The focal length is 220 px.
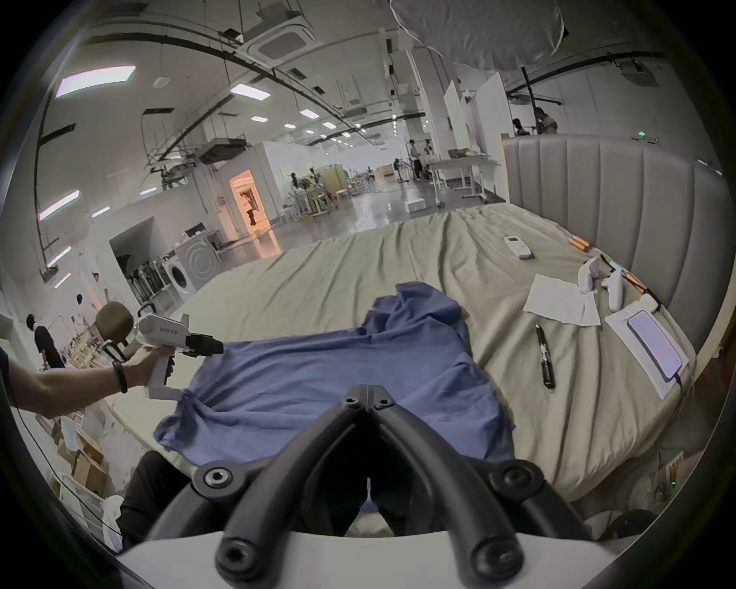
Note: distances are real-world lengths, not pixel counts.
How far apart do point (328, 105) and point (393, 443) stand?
8.627 m

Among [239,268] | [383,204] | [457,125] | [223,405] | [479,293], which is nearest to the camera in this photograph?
[223,405]

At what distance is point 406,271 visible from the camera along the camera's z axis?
1.983 ft

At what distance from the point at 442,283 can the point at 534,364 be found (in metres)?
0.292

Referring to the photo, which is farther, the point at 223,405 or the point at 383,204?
the point at 383,204

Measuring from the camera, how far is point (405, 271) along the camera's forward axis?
1.992ft

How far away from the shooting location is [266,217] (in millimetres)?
6653

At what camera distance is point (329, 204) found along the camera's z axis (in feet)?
19.617

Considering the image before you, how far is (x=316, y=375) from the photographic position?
0.368m

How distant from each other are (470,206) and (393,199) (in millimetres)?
2197

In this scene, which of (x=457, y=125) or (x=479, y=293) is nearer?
(x=479, y=293)

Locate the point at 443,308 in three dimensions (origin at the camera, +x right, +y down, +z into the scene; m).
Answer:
(0.143, 0.026, 0.399)

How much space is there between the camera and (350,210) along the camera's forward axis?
475.7cm

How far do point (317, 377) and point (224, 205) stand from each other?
8.469 metres

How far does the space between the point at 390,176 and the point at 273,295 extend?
23.061 feet

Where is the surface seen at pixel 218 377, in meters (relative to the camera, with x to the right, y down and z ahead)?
(-0.351, 0.193, 0.407)

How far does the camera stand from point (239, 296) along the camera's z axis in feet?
2.646

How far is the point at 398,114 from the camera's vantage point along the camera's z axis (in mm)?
5599

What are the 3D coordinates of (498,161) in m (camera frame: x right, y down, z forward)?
(1.845, -1.890, 2.354)

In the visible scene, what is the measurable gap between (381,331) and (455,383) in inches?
7.44

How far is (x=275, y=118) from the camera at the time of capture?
5.365m

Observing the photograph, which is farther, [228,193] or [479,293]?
[228,193]

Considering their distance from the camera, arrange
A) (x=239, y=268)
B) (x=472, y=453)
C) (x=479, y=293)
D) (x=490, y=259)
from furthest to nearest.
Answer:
(x=239, y=268)
(x=490, y=259)
(x=479, y=293)
(x=472, y=453)
